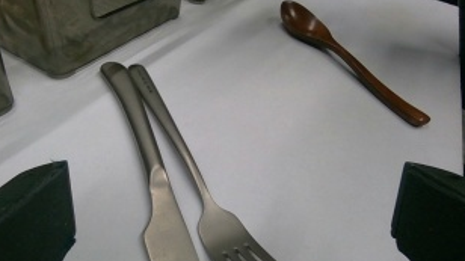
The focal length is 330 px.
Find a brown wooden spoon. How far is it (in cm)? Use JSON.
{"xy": [304, 26], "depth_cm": 31.4}
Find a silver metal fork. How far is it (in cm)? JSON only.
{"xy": [237, 254], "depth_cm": 15.7}
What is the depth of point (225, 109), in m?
0.23
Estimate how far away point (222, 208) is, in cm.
17.2
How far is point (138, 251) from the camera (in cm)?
15.1
